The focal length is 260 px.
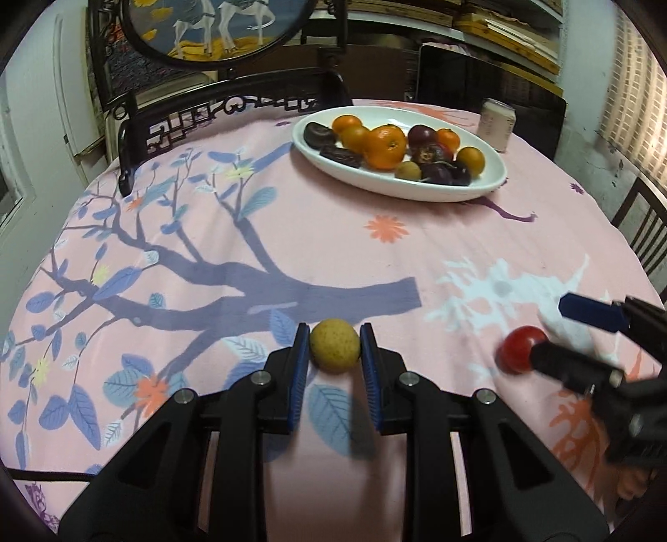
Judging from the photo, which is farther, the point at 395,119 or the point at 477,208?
the point at 395,119

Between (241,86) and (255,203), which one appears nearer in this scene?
(255,203)

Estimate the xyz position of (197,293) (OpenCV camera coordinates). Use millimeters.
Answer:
(-91, 20, 154)

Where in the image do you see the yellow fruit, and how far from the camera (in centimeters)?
(334, 350), 11.2 centimeters

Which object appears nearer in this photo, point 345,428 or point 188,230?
point 345,428

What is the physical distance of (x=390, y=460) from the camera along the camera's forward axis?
9.5cm

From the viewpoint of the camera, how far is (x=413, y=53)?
2.620 ft

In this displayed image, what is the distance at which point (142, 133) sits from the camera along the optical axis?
26.9 centimetres

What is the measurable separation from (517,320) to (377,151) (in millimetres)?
194

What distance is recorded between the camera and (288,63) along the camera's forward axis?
32.72 inches

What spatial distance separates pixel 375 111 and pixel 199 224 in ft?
1.030

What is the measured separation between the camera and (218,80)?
807 mm

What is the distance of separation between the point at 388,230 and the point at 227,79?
0.339m

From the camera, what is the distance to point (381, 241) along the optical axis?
19.1 centimetres

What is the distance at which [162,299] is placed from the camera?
0.149m

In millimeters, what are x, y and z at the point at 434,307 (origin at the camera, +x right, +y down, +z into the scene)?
(64, 27, 153)

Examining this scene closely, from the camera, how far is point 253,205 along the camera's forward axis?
8.47 inches

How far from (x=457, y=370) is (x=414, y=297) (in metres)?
0.055
